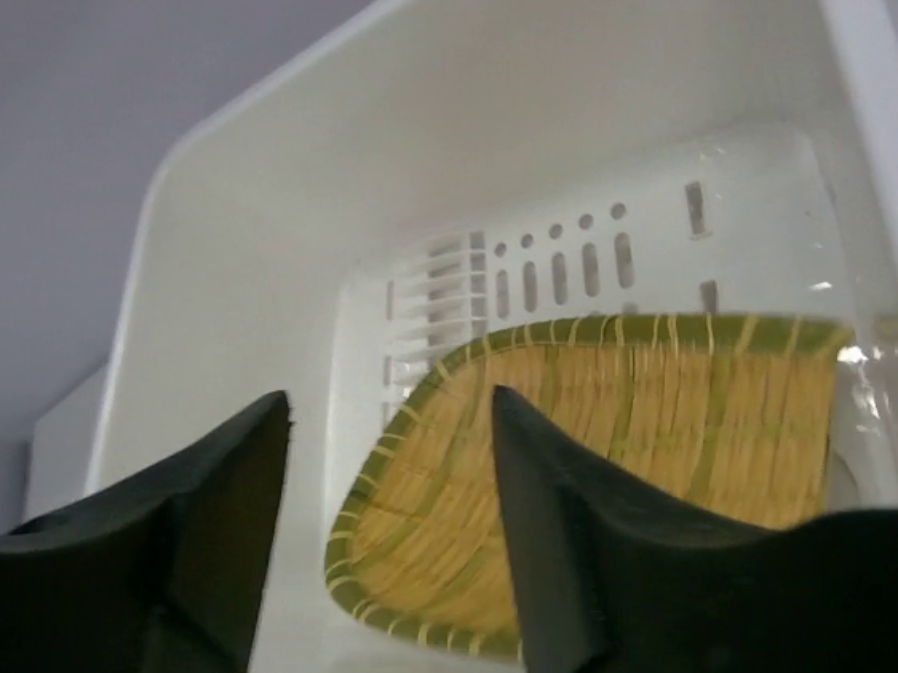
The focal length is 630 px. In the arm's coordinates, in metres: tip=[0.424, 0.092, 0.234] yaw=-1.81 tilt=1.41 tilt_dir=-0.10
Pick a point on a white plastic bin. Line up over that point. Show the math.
White plastic bin: at (574, 125)
Where the gripper would land: (674, 514)
Error right in the image ≈ 0.005 m, ignoring height (the point only appears left of the landing spot because of the viewpoint)
Error up in the image ≈ 0.186 m
Image right, in the arm's axes = (cos(yaw), sin(yaw)) = (cos(-1.81), sin(-1.81)) = (-0.237, -0.972)
Image up, in the arm's axes = (-sin(yaw), cos(yaw)) = (0.972, -0.237)
Move = error right × image right + error up × image up = 0.005 × (-0.237, -0.972) + 0.186 × (0.972, -0.237) = (0.180, -0.049) m
Goal = tip + move = (0.424, 0.092) + (0.180, -0.049) = (0.604, 0.043) m
Distance to move = √(0.180² + (-0.049)²) = 0.187 m
Lined up already (within 0.02 m)? 0.187 ≥ 0.02, so no
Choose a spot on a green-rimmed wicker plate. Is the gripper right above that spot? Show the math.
Green-rimmed wicker plate: at (708, 405)
Where the gripper would land: (674, 514)
Error right in the image ≈ 0.030 m
Error up in the image ≈ 0.036 m
Image right, in the arm's axes = (cos(yaw), sin(yaw)) = (cos(-1.81), sin(-1.81)) = (-0.237, -0.972)
Image up, in the arm's axes = (-sin(yaw), cos(yaw)) = (0.972, -0.237)
Move = error right × image right + error up × image up = 0.030 × (-0.237, -0.972) + 0.036 × (0.972, -0.237) = (0.028, -0.038) m
Goal = tip + move = (0.424, 0.092) + (0.028, -0.038) = (0.452, 0.054) m
Distance to move = √(0.028² + (-0.038)²) = 0.047 m
Lined up (within 0.02 m)? 0.047 ≥ 0.02, so no
